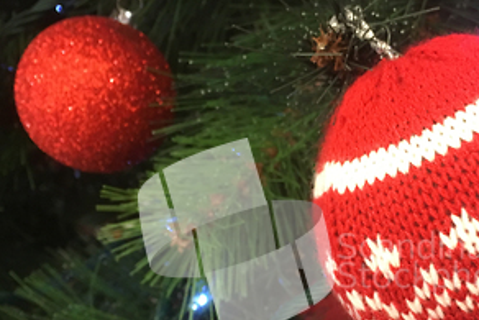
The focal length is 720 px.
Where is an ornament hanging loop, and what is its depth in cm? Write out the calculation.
Pixel: (361, 32)
Opposite edges: (335, 15), (397, 56)
Apparent size = sqrt((397 - 335)^2 + (56 - 15)^2) = 74 px
Actual size ≈ 2.2 cm
Distance = focal length * actual size / apparent size = 720 * 2.2 / 74 = 21.4 cm
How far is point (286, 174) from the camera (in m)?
0.24
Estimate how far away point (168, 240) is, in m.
0.23
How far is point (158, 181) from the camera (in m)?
0.23
